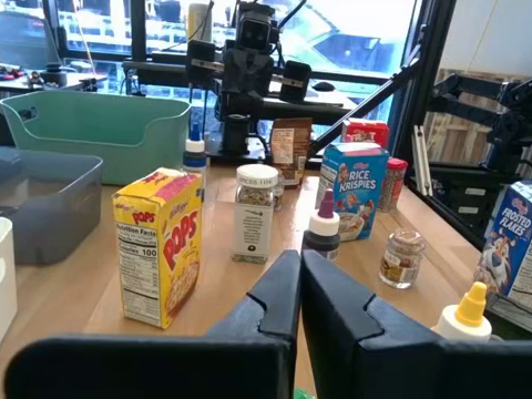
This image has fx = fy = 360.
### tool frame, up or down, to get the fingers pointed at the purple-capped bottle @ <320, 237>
Down.

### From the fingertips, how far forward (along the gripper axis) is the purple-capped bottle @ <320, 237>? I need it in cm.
20.1 cm.

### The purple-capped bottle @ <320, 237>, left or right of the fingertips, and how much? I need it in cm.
Right by 4.1 cm.

